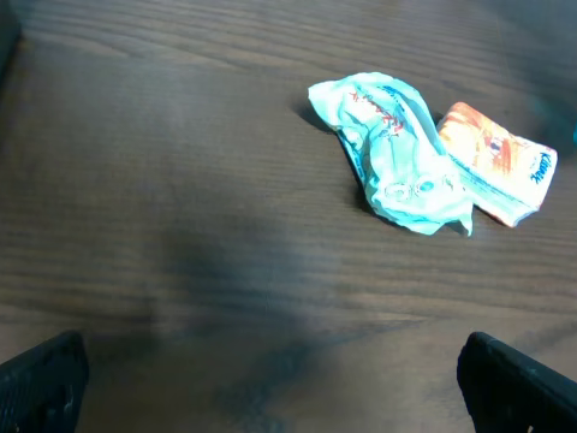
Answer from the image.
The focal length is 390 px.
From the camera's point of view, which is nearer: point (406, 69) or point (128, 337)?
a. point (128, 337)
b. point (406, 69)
a
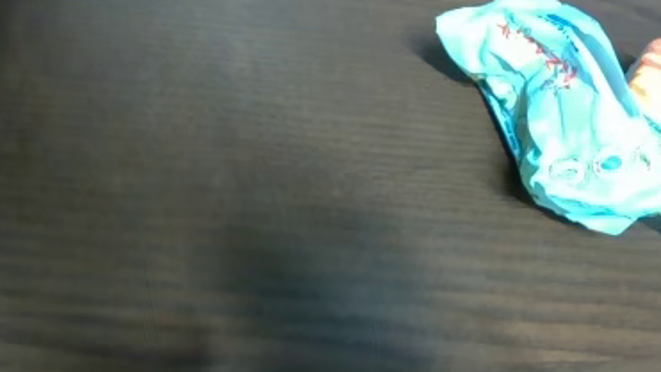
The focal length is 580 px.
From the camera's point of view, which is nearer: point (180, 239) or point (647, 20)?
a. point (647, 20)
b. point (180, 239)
b
